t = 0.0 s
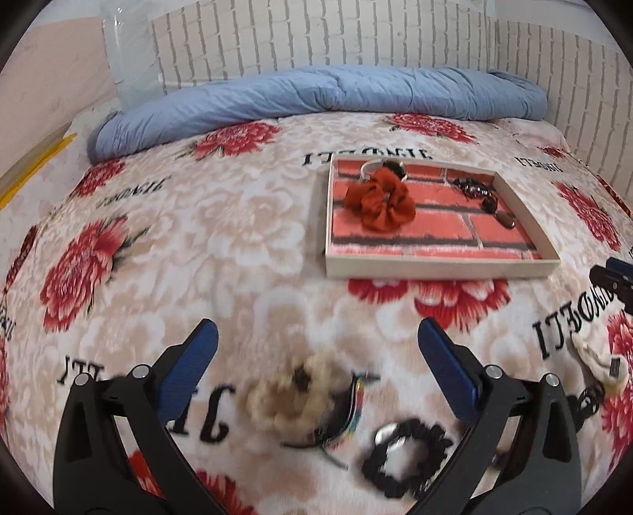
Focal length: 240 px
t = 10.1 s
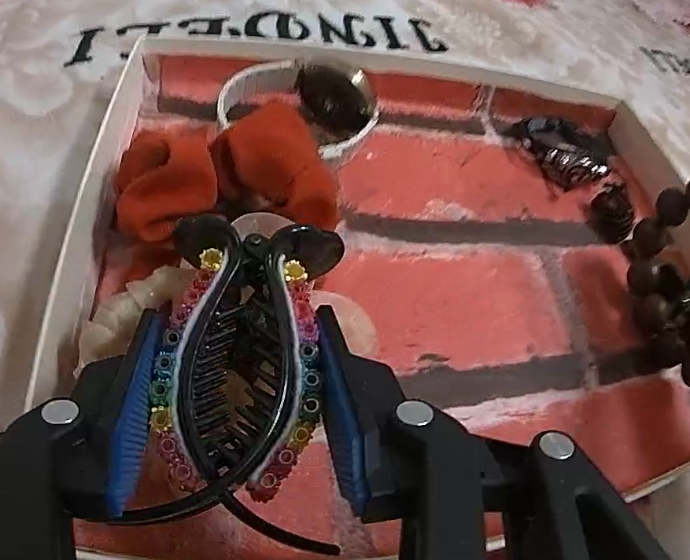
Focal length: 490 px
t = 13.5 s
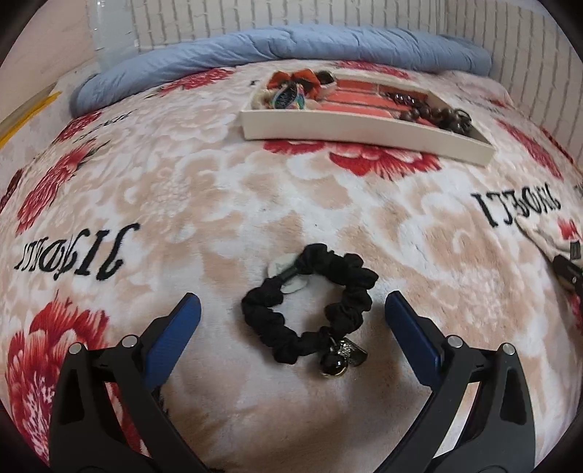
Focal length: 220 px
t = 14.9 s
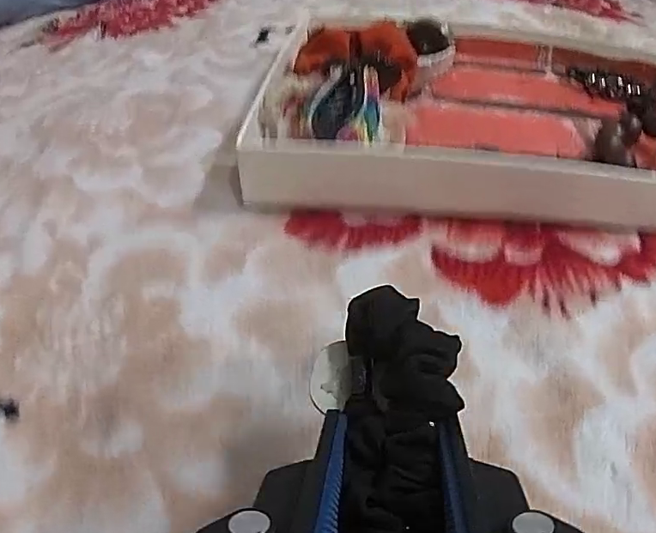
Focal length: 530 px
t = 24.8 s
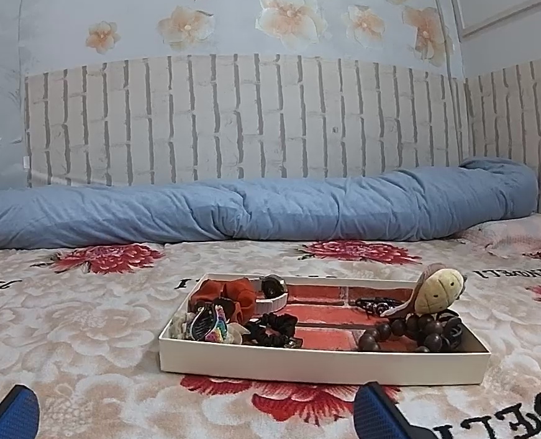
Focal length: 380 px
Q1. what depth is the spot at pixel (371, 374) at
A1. Roughly 32.3 centimetres

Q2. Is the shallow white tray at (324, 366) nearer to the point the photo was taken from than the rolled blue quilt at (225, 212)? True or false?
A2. True

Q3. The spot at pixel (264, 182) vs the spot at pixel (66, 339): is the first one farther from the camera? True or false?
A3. True

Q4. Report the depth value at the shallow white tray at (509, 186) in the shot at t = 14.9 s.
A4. Roughly 23.6 centimetres

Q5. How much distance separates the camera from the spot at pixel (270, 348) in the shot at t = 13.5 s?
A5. Roughly 10.1 centimetres

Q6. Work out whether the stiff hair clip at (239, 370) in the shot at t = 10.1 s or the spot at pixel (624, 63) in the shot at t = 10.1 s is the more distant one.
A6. The spot at pixel (624, 63) in the shot at t = 10.1 s

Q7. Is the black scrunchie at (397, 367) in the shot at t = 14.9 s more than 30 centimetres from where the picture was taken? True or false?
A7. False

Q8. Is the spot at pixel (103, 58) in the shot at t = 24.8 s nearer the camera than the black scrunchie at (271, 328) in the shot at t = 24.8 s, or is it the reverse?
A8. The black scrunchie at (271, 328) in the shot at t = 24.8 s

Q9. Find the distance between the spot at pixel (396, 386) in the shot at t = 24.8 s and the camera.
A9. Roughly 32.6 centimetres

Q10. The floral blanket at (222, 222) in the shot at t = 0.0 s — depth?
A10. Roughly 33.1 centimetres

